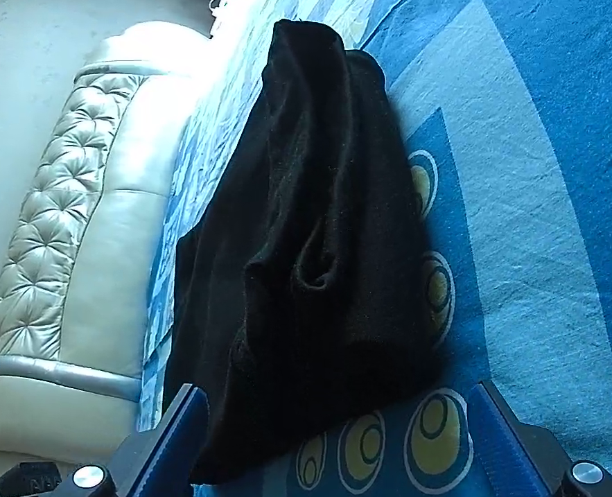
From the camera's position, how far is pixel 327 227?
131 mm

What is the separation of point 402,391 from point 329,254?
55 millimetres

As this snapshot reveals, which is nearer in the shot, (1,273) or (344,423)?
(344,423)

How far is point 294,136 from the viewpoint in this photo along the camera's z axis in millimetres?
166

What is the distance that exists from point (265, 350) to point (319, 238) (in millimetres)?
40

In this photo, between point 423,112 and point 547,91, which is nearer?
point 547,91

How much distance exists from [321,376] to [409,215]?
62 millimetres

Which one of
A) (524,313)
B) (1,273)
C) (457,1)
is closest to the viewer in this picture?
(524,313)

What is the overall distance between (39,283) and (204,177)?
758 mm

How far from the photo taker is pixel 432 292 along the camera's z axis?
0.14 meters

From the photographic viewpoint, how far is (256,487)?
0.24 metres

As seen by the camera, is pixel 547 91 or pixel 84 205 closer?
pixel 547 91

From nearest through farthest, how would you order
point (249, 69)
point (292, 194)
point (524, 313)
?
point (524, 313), point (292, 194), point (249, 69)

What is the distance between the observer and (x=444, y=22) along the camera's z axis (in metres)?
0.17

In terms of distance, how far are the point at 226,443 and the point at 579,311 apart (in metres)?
0.17

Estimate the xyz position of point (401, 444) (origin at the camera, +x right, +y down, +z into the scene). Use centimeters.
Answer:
(3.4, 7.0, 13.8)

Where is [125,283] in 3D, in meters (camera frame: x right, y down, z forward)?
(-0.540, 0.095, 1.188)

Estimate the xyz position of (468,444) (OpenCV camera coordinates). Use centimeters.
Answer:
(4.8, 5.8, 11.1)

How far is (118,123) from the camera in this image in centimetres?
147.3

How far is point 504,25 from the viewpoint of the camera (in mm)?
136

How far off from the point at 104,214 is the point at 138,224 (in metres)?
0.13

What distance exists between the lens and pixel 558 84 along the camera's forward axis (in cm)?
10.8

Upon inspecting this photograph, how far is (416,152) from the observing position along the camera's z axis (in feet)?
0.57
